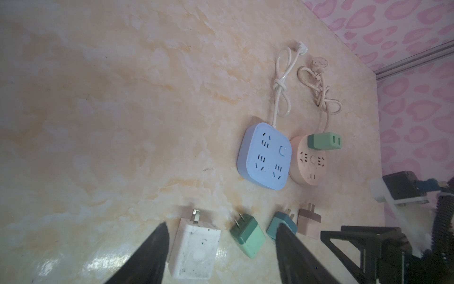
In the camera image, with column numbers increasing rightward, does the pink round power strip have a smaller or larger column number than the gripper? Larger
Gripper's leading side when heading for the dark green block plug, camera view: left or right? Right
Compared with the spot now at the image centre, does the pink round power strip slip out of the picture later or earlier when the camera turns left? Earlier
